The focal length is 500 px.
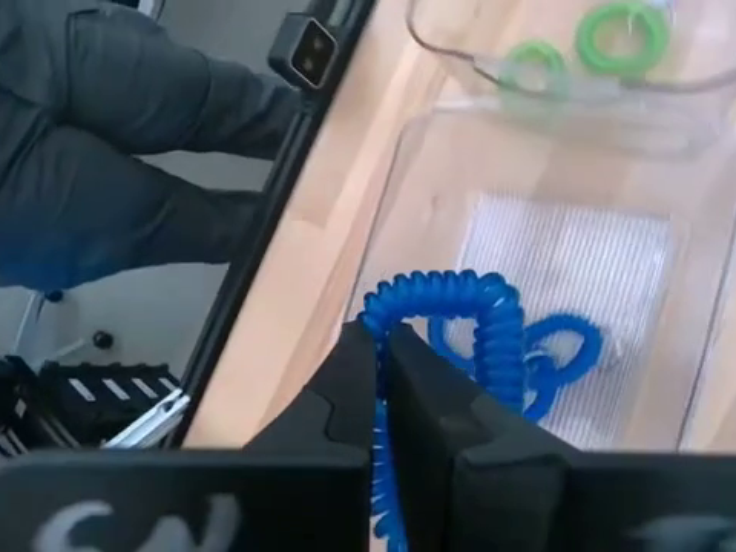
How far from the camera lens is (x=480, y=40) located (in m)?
0.373

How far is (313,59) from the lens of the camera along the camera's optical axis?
39.3 centimetres

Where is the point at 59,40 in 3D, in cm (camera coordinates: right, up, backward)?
(-42.3, 32.3, -63.8)

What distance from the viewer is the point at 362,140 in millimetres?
405

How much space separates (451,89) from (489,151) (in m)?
0.060

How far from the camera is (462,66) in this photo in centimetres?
37.6

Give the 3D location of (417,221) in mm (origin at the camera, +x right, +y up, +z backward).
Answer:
(36, 40, -372)

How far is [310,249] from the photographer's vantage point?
0.408 meters

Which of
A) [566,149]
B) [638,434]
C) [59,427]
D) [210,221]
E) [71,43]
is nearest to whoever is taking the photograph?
[638,434]

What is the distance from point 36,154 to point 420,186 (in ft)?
1.865

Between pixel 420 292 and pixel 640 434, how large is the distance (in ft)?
0.812

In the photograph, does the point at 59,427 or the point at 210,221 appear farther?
the point at 210,221

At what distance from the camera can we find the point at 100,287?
165.4cm

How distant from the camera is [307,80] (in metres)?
0.396

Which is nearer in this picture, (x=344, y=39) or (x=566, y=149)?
(x=566, y=149)

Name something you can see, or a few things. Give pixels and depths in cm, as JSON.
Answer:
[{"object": "blue spring keychain", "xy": [437, 308], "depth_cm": 11.1}]

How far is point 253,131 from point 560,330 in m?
0.775

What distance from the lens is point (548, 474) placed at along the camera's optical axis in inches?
1.67
